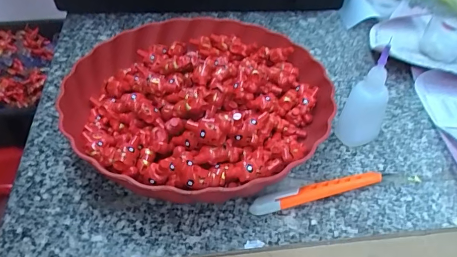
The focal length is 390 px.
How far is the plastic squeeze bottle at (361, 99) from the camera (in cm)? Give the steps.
Opposite edges: (391, 38), (343, 144)
Actual size across the line of sight ≈ 10.6 cm
Apparent size = √((391 - 343)² + (144 - 38)²) = 116 px
Distance = focal length · actual size / apparent size = 390 · 10.6 / 116 = 35.6 cm
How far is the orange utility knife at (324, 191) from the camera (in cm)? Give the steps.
Opposite edges: (248, 210), (414, 175)
Actual size across the line of sight ≈ 14.6 cm
Apparent size = √((414 - 248)² + (210 - 175)²) = 170 px
Distance = focal length · actual size / apparent size = 390 · 14.6 / 170 = 33.5 cm
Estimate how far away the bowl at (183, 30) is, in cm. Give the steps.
Opposite edges: (56, 109), (336, 109)
Actual size across the line of sight ≈ 26.8 cm
Apparent size = 336 - 56 = 280 px
Distance = focal length · actual size / apparent size = 390 · 26.8 / 280 = 37.3 cm
